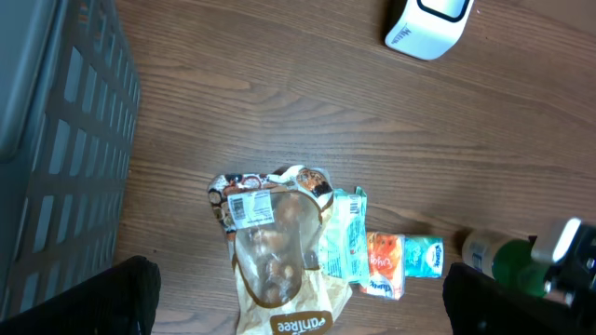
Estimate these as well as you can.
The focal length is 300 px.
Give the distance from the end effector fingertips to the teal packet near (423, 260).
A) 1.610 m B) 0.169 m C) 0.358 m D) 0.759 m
C)

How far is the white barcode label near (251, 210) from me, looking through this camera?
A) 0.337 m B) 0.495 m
A)

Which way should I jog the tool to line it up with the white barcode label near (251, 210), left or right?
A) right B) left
B)

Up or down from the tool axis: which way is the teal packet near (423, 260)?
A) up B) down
B)

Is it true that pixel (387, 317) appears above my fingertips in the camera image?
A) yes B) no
B)

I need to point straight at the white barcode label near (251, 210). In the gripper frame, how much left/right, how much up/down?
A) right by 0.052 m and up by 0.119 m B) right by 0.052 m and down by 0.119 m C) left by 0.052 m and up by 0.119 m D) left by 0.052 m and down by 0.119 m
D)

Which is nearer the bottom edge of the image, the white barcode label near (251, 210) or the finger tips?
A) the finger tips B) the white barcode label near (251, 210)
A)

